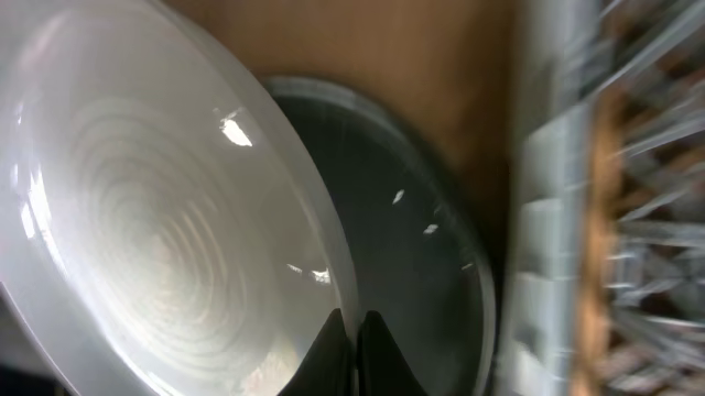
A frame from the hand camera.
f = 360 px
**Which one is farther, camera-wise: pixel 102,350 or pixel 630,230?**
pixel 630,230

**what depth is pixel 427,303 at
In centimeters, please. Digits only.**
26.6

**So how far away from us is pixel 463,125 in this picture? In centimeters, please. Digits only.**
26.4

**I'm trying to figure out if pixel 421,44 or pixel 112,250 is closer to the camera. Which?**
pixel 112,250

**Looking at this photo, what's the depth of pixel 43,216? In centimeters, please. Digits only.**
14.4

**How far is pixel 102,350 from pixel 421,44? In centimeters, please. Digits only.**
27.5

